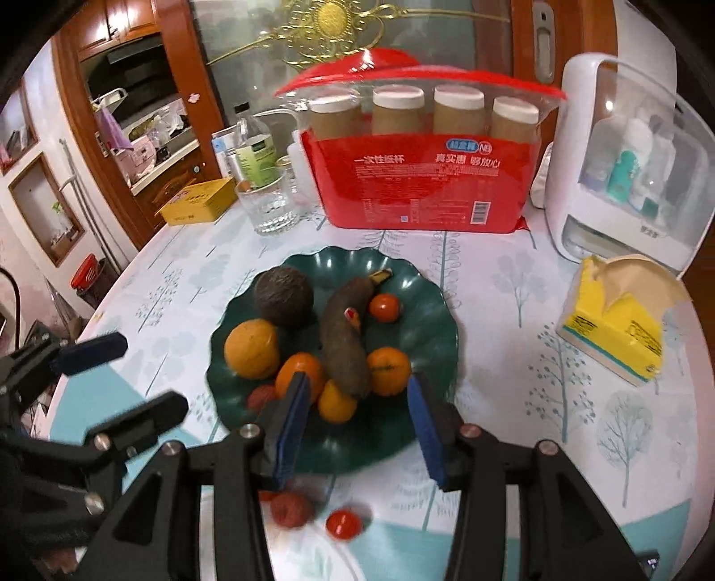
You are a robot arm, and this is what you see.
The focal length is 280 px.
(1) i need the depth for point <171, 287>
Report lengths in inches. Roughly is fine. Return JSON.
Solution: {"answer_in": 14}
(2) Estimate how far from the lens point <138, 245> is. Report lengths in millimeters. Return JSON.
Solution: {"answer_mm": 973}
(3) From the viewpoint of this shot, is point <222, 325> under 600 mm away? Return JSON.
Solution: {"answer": true}
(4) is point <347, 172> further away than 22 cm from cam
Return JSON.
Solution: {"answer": true}
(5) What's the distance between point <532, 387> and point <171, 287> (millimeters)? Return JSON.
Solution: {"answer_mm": 500}
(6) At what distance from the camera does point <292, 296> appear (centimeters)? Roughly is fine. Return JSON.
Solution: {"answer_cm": 24}
